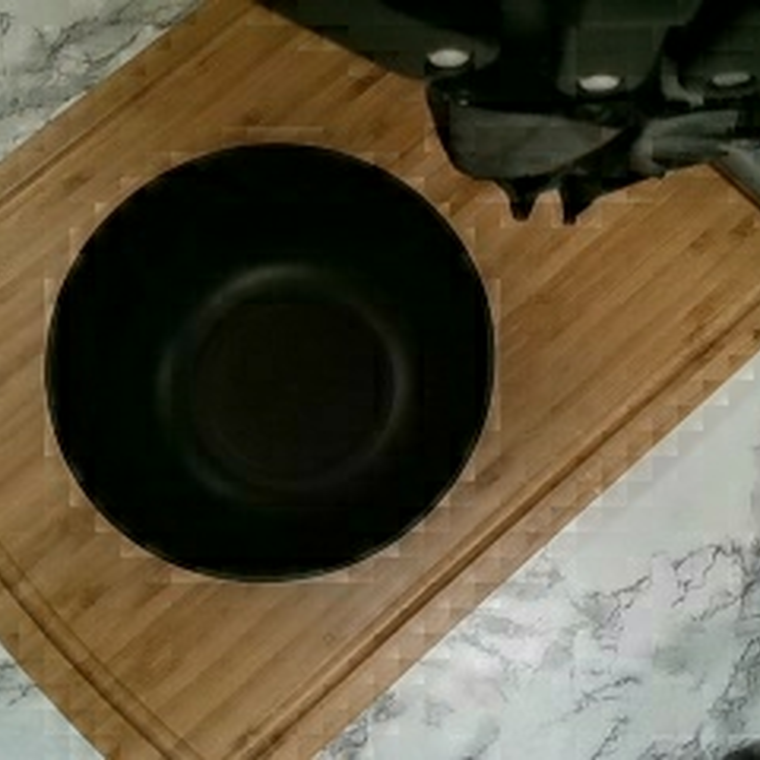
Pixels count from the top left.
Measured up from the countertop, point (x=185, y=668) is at 2.1 cm.
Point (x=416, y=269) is 5.0 cm above the countertop.
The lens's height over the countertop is 43.9 cm.
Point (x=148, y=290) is 5.0 cm above the countertop.
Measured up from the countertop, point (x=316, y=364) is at 2.1 cm.
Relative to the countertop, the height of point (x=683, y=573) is 0.0 cm.
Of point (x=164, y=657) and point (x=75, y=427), point (x=75, y=427) is higher.
